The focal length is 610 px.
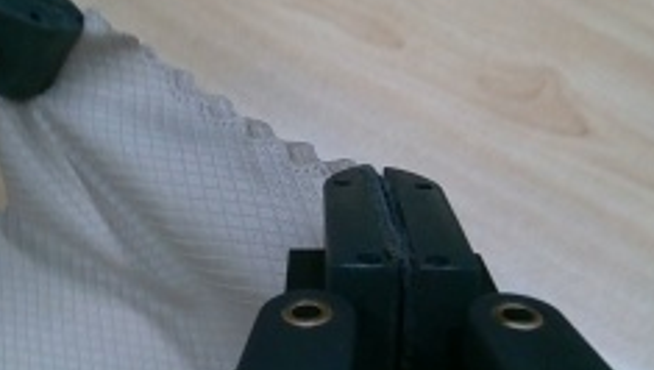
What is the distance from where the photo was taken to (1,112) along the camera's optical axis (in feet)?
0.495

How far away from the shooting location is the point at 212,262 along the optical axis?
0.423 feet

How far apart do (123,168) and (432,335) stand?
0.285ft

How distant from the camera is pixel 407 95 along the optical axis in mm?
198

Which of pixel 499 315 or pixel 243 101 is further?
pixel 243 101

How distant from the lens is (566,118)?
0.629 ft

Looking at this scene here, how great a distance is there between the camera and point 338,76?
20.4 centimetres

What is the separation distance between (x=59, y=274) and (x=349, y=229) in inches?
4.43

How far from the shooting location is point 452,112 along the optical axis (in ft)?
0.638

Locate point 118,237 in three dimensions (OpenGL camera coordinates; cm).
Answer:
(-5.4, -1.4, -15.7)

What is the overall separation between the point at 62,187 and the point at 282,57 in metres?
0.087

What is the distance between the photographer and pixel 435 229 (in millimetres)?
87

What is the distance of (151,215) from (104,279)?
0.124ft

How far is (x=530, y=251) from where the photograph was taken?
168 mm

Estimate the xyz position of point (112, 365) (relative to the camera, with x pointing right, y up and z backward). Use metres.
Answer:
(-0.054, -0.046, -0.152)

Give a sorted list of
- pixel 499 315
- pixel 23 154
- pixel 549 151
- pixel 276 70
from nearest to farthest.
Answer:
pixel 499 315 → pixel 23 154 → pixel 549 151 → pixel 276 70

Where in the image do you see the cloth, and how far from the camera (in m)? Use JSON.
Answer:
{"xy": [115, 243], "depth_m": 0.159}

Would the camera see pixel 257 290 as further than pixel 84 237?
No
